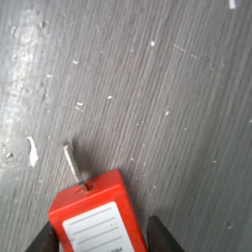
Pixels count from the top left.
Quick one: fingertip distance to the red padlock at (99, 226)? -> 17 millimeters
